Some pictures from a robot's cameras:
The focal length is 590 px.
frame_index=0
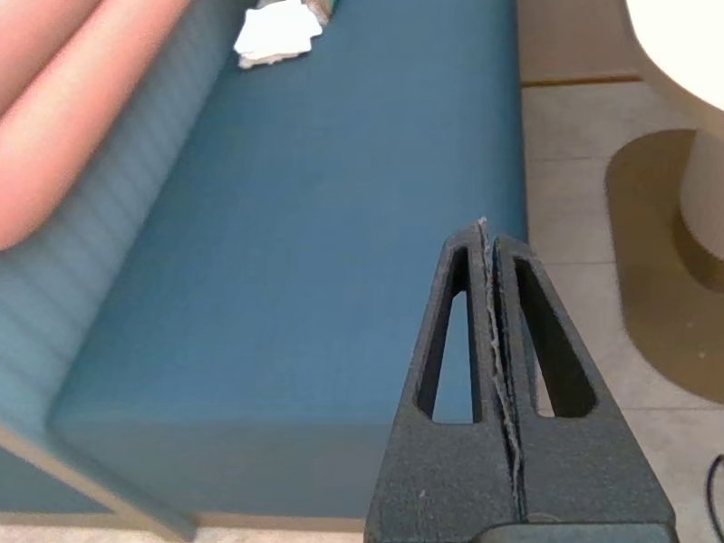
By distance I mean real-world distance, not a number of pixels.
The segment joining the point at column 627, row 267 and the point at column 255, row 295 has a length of 740 millimetres.
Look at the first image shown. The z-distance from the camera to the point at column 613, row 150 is 1295 millimetres.
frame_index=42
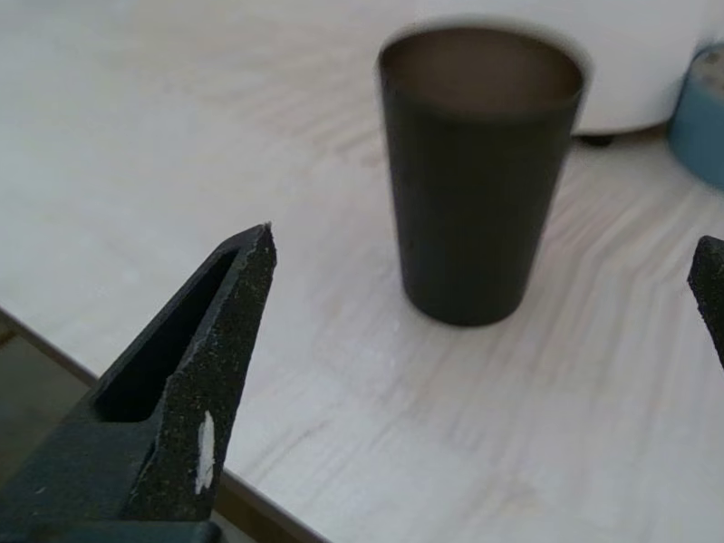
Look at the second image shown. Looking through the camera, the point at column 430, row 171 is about 232 millimetres away.
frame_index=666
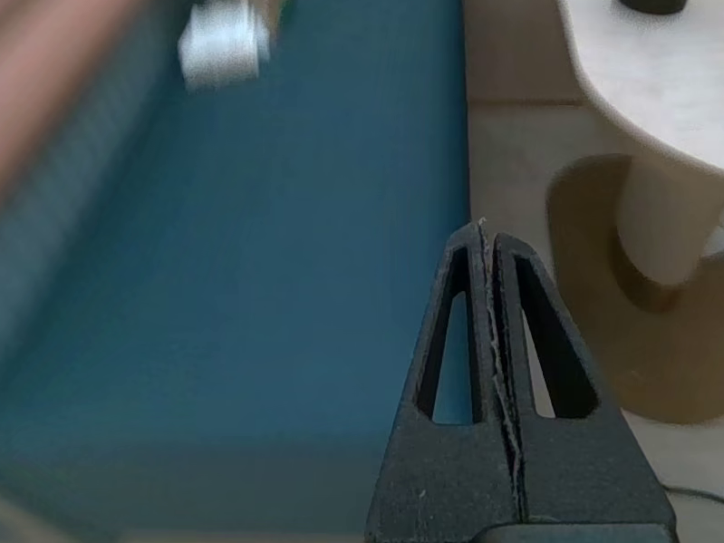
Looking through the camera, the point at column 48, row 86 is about 744 millimetres away.
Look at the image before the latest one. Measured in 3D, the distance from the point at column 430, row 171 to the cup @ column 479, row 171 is 20 millimetres.
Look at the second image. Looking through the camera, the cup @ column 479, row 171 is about 223 millimetres away.
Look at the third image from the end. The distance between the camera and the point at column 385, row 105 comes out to 913 millimetres.
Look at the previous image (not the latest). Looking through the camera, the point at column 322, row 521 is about 232 millimetres away.
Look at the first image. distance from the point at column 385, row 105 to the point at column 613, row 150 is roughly 662 millimetres
